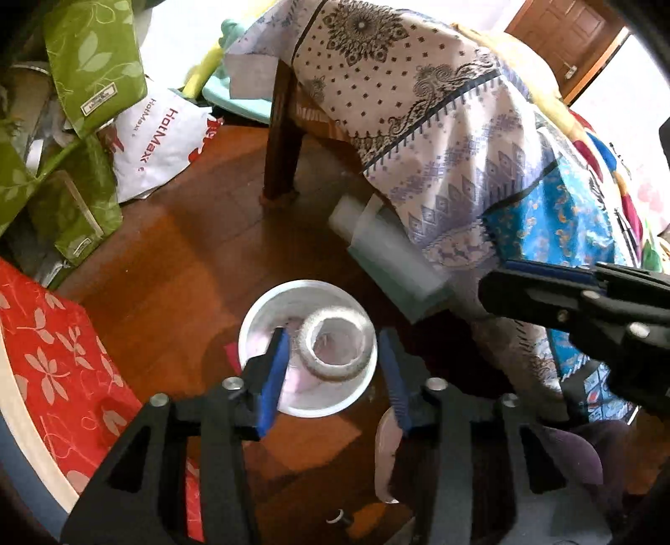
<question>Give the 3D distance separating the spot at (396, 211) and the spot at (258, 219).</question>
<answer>about 0.409 m</answer>
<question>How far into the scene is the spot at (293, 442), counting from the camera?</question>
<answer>about 0.416 m</answer>
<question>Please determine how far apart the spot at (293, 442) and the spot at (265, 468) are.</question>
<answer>about 0.084 m</answer>
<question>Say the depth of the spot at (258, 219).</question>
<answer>about 0.578 m</answer>
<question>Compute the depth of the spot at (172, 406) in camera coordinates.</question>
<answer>about 0.062 m</answer>
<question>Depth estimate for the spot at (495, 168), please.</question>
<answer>about 0.189 m</answer>
